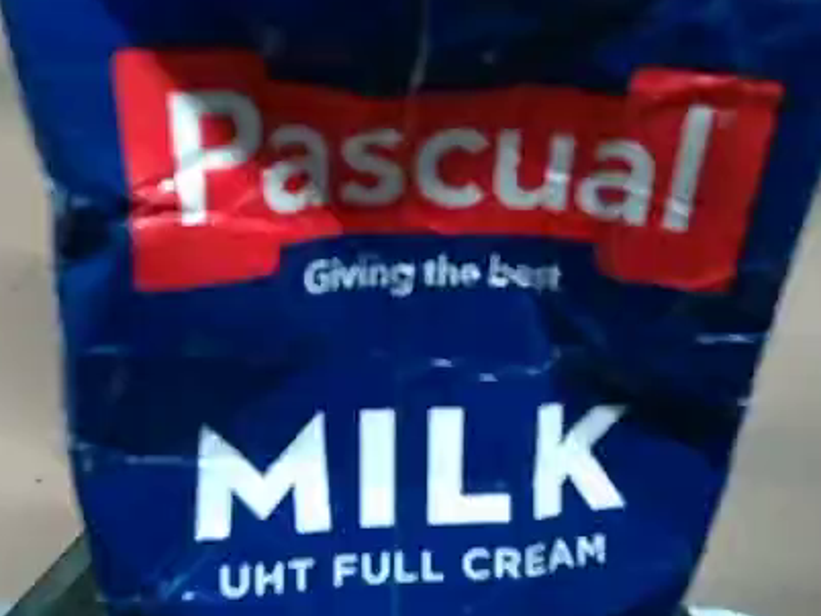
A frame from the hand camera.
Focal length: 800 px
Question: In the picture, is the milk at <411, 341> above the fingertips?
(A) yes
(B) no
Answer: (A)

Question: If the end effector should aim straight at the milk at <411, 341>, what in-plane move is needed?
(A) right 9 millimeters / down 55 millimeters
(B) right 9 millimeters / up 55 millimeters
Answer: (B)

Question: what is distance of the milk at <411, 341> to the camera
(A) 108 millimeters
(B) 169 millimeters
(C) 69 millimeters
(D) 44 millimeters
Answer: (C)

